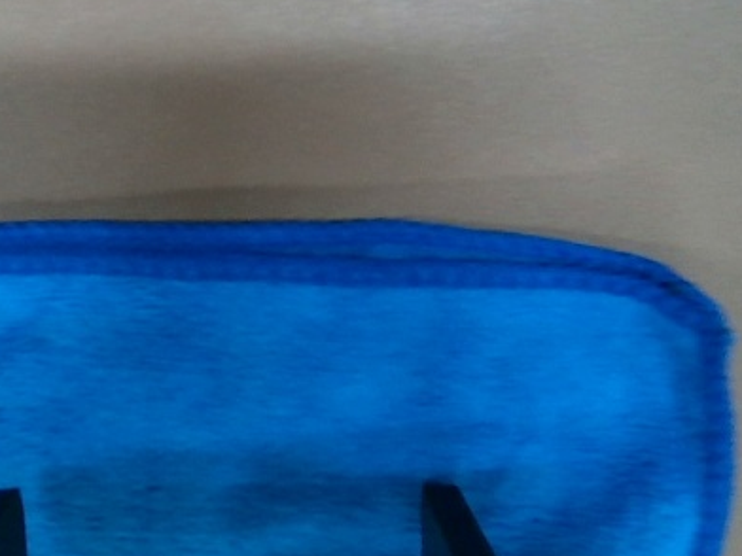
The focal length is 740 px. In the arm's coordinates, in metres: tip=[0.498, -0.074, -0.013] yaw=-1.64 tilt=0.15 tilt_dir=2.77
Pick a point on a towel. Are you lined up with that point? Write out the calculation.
Towel: at (218, 407)
Going straight down, the gripper lands at: (223, 505)
Offset right in the image ≈ 0.000 m
Offset up in the image ≈ 0.028 m
Image right, in the arm's axes = (cos(yaw), sin(yaw)) = (cos(-1.64), sin(-1.64)) = (-0.069, -0.998)
Image up, in the arm's axes = (-sin(yaw), cos(yaw)) = (0.998, -0.069)
Move = offset right * image right + offset up * image up = 0.000 * (-0.069, -0.998) + 0.028 * (0.998, -0.069) = (0.028, -0.002) m
Target = tip + move = (0.498, -0.074) + (0.028, -0.002) = (0.526, -0.076) m
Length of the move = sqrt(0.028^2 + (-0.002)^2) = 0.028 m
Lined up (within 0.02 m)? 0.028 >= 0.02, so no
